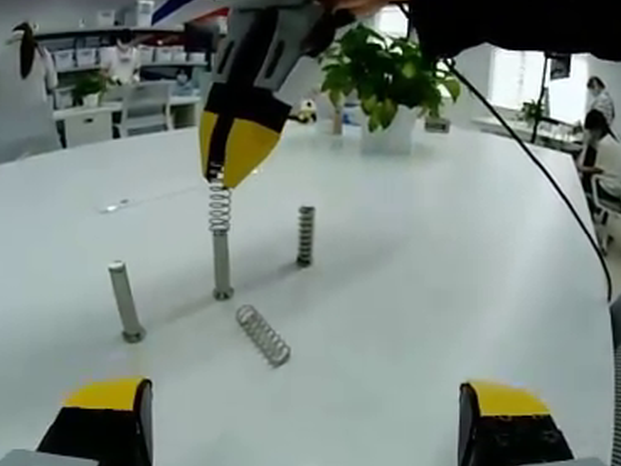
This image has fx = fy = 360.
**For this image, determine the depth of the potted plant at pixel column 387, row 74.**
0.76 metres.

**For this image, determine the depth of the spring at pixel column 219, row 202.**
0.24 metres.

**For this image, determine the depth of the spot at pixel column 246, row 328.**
0.24 metres.

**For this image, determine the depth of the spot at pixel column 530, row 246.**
0.39 metres.

